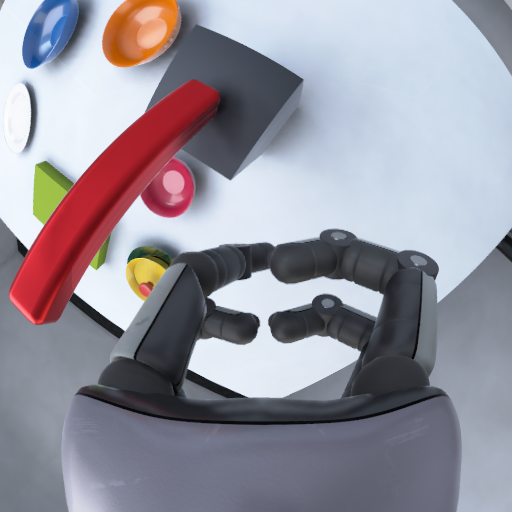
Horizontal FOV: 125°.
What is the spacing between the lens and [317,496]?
0.02 meters

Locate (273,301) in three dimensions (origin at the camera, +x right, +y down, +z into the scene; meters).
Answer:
(0.034, 0.089, 0.456)

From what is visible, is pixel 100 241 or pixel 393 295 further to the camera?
pixel 100 241

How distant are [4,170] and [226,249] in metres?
0.87

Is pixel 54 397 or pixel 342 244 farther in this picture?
pixel 54 397

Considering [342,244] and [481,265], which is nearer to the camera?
[342,244]

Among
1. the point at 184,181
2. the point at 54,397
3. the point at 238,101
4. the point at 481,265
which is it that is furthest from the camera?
the point at 54,397

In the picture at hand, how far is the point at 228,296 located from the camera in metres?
0.47

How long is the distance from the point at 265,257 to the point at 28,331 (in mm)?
2674

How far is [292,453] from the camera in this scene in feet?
0.07

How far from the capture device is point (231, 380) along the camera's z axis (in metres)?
0.66

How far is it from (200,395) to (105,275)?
7.324 ft

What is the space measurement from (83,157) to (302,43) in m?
0.44

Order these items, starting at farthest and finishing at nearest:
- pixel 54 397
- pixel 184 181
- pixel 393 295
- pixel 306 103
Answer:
pixel 54 397 > pixel 184 181 > pixel 306 103 > pixel 393 295

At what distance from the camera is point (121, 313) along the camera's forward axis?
0.58 meters

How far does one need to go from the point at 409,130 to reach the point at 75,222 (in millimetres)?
386

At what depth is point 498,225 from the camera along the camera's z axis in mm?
282

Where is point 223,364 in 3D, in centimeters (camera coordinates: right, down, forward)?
(-9.2, 30.6, 61.1)

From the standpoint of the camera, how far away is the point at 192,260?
0.08m

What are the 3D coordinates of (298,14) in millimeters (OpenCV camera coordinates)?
(58, -330, 195)

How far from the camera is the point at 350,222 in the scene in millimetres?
348

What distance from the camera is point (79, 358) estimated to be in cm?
166.1

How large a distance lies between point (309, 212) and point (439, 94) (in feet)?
0.95
